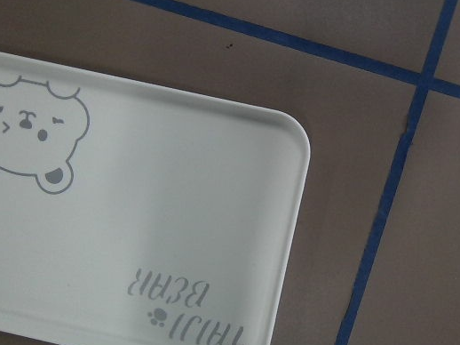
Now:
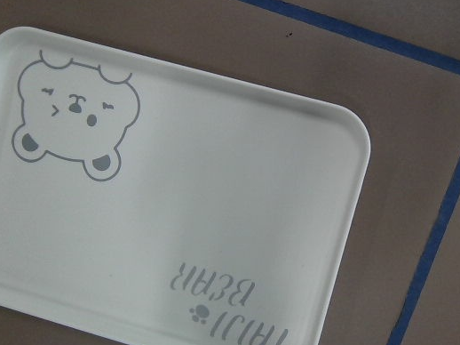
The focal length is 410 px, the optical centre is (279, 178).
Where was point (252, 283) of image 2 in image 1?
[207, 284]
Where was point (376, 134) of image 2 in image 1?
[317, 137]
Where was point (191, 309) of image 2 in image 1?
[149, 313]
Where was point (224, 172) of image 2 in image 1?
[174, 179]
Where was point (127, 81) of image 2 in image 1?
[75, 95]
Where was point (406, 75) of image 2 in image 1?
[341, 80]
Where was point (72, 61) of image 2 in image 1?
[20, 79]
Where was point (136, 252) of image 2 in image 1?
[92, 261]
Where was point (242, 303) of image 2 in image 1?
[198, 304]
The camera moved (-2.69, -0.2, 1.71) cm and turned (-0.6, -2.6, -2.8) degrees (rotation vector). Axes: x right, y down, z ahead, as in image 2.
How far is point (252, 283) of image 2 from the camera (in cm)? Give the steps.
Match in image 1: (207, 284)
Lens distortion: small
With the camera's turn undone = (207, 284) rotated by (0.6, 2.6, 2.8) degrees = (221, 276)
Parallax in x = 221 - 252 = -31 px
Pixels from centre = 221 - 279 = -58 px
Depth = (focal length * move right - pixels from centre * move ahead) / parallax = (410 * (-2.69) - (-58) * 1.71) / (-31) = (-1102.9 - (-99.18)) / (-31) = -1003.72 / (-31) = 32.4 cm
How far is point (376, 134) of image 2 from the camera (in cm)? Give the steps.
Match in image 1: (317, 137)
Lens distortion: small
With the camera's turn undone = (317, 137) rotated by (0.6, 2.6, 2.8) degrees = (338, 135)
Parallax in x = 338 - 376 = -38 px
Pixels from centre = 338 - 279 = 59 px
Depth = (focal length * move right - pixels from centre * move ahead) / parallax = (410 * (-2.69) - 59 * 1.71) / (-38) = (-1102.9 - 100.89) / (-38) = -1203.79 / (-38) = 31.7 cm
